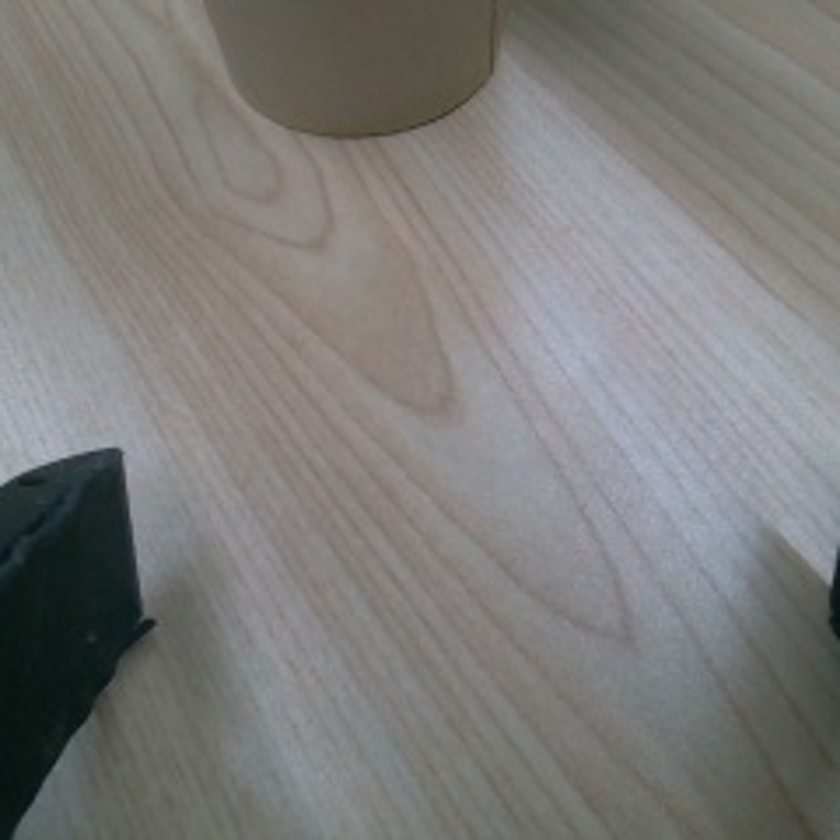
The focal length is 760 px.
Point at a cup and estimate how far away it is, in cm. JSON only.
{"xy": [351, 68], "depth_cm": 12.3}
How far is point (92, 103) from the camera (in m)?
0.140
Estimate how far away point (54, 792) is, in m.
0.087
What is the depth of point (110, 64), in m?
0.145
